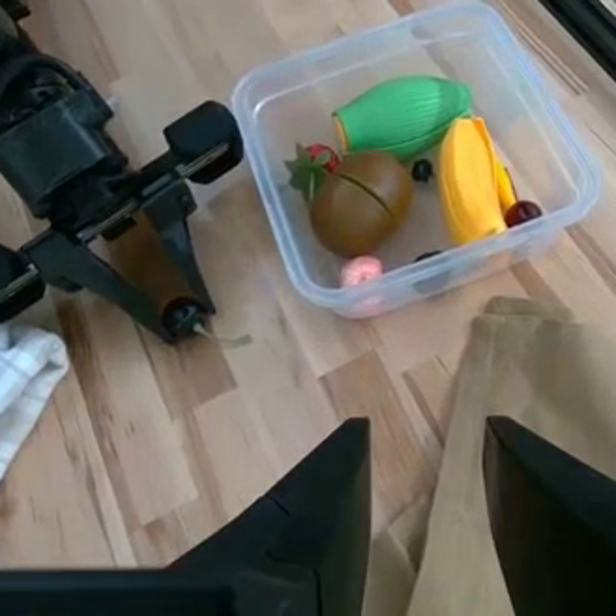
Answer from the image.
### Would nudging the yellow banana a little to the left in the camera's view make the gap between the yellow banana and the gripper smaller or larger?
Smaller.

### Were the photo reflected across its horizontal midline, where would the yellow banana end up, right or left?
Right.

